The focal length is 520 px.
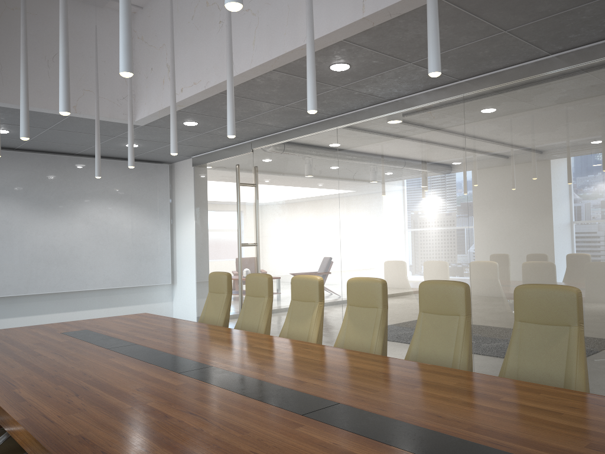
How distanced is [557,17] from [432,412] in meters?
3.45

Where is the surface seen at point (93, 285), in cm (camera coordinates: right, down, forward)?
(-391, 110, 977)

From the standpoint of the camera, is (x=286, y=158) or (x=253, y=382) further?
(x=286, y=158)

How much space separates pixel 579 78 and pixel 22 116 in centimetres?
498

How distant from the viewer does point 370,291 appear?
4587mm

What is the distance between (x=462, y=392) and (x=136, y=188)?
28.9 feet

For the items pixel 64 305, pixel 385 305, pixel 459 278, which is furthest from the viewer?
pixel 64 305

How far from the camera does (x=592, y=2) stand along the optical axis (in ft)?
13.1

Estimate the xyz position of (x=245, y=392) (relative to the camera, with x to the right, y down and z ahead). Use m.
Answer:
(-0.32, 0.93, 2.94)

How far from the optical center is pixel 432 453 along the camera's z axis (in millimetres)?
2022

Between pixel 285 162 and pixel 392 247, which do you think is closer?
pixel 392 247

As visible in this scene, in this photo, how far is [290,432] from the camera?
2293 millimetres

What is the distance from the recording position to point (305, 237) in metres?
7.89

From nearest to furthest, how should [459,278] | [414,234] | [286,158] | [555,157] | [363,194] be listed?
[555,157] < [459,278] < [414,234] < [363,194] < [286,158]

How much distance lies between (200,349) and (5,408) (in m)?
1.62

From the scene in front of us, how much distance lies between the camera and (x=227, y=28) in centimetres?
440

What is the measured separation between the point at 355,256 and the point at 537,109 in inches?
116

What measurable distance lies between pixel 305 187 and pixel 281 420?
18.5 feet

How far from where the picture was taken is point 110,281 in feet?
32.8

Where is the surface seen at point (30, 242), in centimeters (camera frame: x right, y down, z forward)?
(-472, 27, 909)

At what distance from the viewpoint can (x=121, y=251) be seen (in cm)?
1016

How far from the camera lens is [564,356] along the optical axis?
10.9ft

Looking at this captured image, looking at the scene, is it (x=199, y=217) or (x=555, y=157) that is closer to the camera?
(x=555, y=157)
